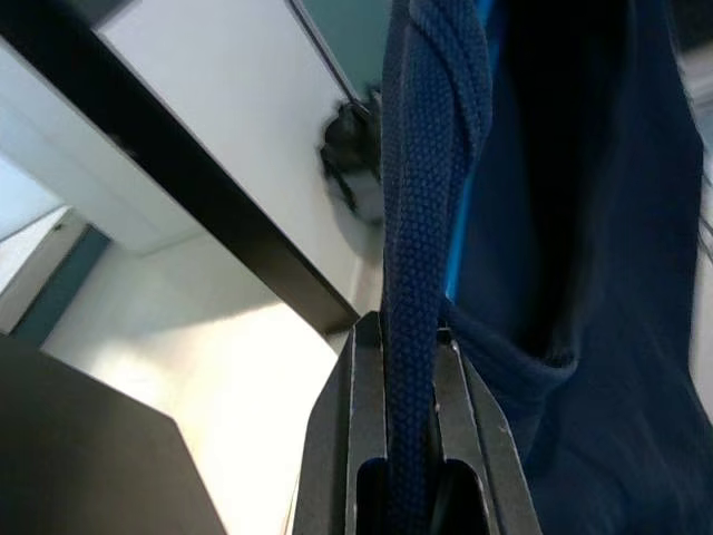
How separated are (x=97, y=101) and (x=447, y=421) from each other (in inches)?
41.70

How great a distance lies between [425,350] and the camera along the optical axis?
0.237 feet

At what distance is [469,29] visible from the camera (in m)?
0.076

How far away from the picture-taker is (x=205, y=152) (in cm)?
96.6

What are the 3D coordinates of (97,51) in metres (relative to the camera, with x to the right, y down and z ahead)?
(-0.498, -0.405, 0.857)

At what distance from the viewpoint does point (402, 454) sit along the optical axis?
70 mm

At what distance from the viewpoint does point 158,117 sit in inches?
36.10

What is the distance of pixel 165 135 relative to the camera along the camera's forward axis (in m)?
0.937

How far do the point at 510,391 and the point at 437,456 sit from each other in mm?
45

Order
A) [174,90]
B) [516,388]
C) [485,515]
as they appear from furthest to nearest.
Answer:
[174,90]
[516,388]
[485,515]

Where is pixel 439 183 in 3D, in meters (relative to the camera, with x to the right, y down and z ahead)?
(0.013, -0.013, 0.073)

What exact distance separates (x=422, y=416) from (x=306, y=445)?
0.018 meters

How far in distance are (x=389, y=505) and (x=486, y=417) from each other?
0.065ft

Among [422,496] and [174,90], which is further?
[174,90]

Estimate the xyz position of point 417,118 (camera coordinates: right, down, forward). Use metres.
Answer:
(0.010, -0.024, 0.075)

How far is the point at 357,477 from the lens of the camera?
0.201ft

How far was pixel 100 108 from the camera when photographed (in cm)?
91.5

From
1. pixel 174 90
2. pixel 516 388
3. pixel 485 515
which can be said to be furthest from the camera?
pixel 174 90

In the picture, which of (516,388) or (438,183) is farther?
(516,388)

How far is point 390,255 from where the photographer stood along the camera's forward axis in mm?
75

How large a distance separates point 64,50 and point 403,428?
1.064 meters
